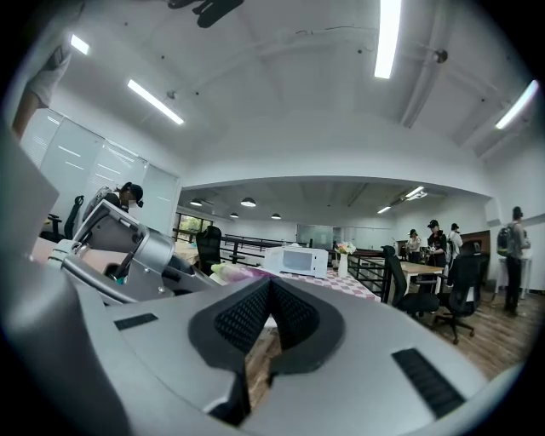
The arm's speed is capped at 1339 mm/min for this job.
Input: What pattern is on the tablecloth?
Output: The tablecloth has a checkered pattern.
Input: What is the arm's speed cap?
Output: 1339 mm/min
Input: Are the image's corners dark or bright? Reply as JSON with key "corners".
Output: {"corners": "dark"}
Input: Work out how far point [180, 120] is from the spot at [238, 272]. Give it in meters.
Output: around 2.81m
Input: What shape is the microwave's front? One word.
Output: Rectangular
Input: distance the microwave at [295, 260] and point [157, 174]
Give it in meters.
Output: around 3.54m
